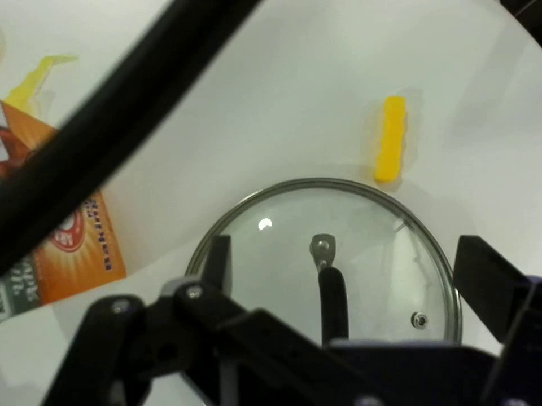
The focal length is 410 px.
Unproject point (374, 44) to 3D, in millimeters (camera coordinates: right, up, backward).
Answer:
(67, 104, -272)

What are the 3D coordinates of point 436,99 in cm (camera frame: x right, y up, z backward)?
(10.7, 6.7, -27.1)

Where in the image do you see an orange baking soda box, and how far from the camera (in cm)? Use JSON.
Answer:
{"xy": [81, 247], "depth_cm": 20.3}

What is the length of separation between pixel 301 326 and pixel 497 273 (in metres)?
0.15

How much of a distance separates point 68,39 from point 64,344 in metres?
0.20

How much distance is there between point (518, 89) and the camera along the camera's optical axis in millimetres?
272

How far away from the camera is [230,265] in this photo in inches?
5.52

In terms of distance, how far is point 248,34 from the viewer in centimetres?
27.1

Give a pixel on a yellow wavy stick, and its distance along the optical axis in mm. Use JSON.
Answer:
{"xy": [390, 141], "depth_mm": 260}

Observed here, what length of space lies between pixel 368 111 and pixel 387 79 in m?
0.03

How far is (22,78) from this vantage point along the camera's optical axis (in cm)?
26.5

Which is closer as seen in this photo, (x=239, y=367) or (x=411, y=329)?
(x=239, y=367)

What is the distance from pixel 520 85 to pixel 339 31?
0.12 metres

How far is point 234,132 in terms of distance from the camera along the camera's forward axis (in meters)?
0.27

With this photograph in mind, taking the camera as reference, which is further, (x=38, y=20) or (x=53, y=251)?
(x=38, y=20)

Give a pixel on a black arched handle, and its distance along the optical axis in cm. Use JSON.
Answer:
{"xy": [332, 302], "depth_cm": 19.8}

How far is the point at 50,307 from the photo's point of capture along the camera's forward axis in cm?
25.6

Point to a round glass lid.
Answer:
[271,276]

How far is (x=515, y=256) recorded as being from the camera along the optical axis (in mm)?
265

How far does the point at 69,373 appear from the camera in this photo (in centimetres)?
8.4

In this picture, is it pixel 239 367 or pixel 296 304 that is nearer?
pixel 239 367
